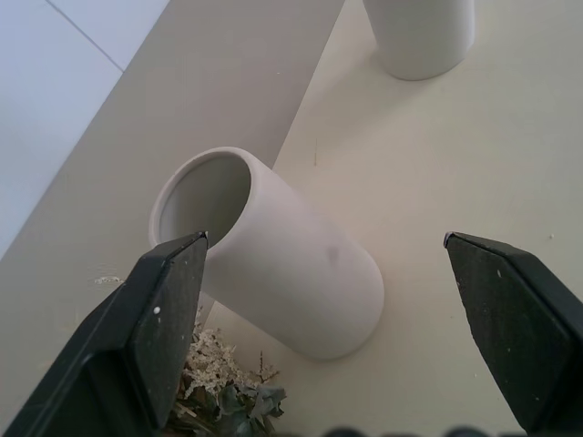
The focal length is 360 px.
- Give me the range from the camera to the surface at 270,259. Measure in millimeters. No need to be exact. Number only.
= 167
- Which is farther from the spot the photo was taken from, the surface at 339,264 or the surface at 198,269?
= surface at 339,264
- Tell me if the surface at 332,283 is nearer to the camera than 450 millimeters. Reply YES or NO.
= YES
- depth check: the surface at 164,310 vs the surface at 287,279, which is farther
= surface at 287,279
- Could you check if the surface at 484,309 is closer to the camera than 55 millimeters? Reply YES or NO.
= NO
